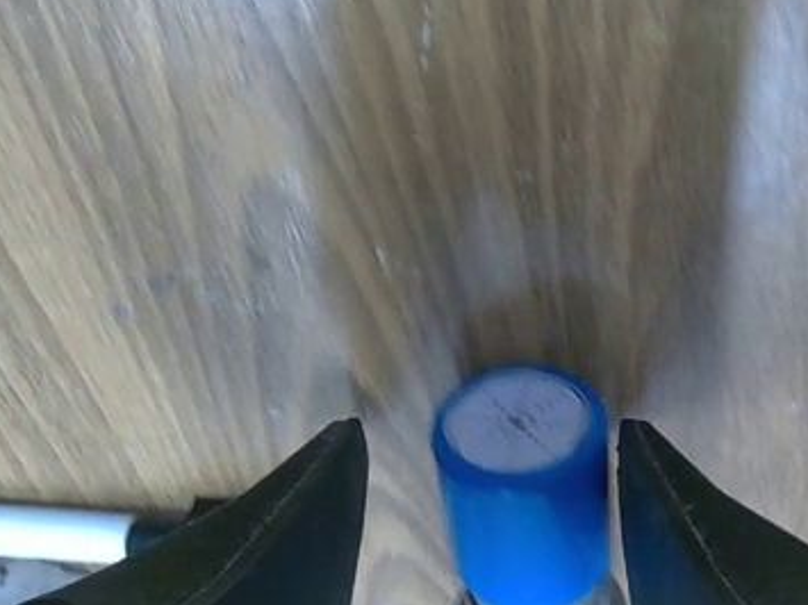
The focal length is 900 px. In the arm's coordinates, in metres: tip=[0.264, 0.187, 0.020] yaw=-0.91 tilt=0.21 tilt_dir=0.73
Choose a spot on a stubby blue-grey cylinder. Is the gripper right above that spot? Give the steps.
Stubby blue-grey cylinder: at (520, 524)
Going straight down, the gripper lands at: (488, 438)
Gap right in the picture ≈ 0.006 m
Gap up in the picture ≈ 0.004 m
Picture right, in the arm's axes = (cos(yaw), sin(yaw)) = (cos(-0.91), sin(-0.91)) = (0.614, -0.790)
Picture up, in the arm's axes = (-sin(yaw), cos(yaw)) = (0.790, 0.614)
Move = gap right × picture right + gap up × picture up = 0.006 × (0.614, -0.790) + 0.004 × (0.790, 0.614) = (0.007, -0.002) m
Goal = tip + move = (0.264, 0.187) + (0.007, -0.002) = (0.271, 0.185) m
Distance to move = √(0.007² + (-0.002)²) = 0.007 m
Lined up (within 0.02 m)? 0.007 < 0.02, so yes
